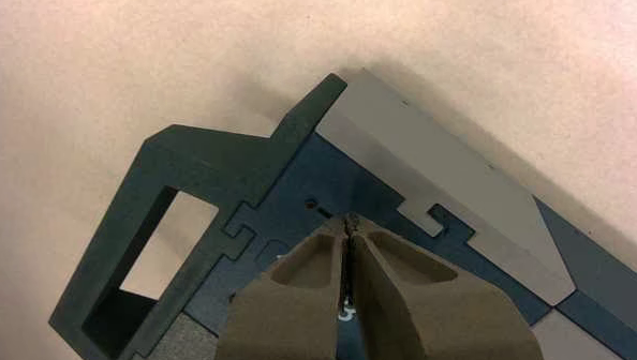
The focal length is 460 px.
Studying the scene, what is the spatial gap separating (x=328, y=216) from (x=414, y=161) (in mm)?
34

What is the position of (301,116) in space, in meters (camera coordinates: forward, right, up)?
(0.148, -0.005, 0.021)

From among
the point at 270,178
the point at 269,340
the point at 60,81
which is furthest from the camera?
the point at 60,81

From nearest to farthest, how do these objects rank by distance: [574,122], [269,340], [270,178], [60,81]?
1. [269,340]
2. [270,178]
3. [574,122]
4. [60,81]

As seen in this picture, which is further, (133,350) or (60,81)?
(60,81)

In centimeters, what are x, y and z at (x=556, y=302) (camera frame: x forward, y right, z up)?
(14.8, 7.6, -3.9)

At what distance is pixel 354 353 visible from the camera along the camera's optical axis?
174 millimetres

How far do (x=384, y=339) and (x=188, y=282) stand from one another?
10.1 centimetres

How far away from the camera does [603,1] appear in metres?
0.179

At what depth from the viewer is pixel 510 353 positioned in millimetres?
72

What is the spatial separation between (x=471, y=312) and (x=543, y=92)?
15.4 centimetres

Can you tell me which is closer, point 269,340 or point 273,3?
point 269,340

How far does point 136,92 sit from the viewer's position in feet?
0.809

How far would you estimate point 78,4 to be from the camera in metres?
0.234

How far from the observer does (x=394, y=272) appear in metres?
0.094

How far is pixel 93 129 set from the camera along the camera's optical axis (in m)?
0.263

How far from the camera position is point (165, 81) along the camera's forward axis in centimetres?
24.0

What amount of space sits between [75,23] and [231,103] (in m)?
0.096

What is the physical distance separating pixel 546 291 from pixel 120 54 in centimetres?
22.6

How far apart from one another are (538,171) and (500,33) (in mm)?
67

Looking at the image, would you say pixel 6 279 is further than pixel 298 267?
Yes

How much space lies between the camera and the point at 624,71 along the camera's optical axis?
0.187 m

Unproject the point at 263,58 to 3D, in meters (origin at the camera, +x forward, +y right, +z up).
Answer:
(0.222, -0.027, 0.060)
